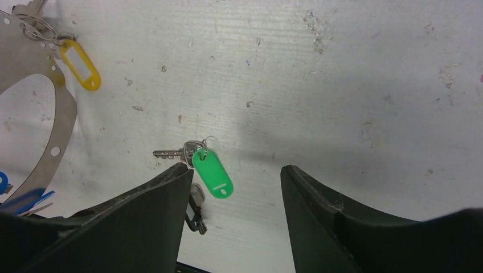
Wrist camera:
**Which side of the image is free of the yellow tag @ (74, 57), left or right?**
right

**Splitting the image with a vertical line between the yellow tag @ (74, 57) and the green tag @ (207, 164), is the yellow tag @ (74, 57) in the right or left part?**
left

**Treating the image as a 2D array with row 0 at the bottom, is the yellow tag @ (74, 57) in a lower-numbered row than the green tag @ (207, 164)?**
no

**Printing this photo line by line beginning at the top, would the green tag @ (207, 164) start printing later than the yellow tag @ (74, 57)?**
yes

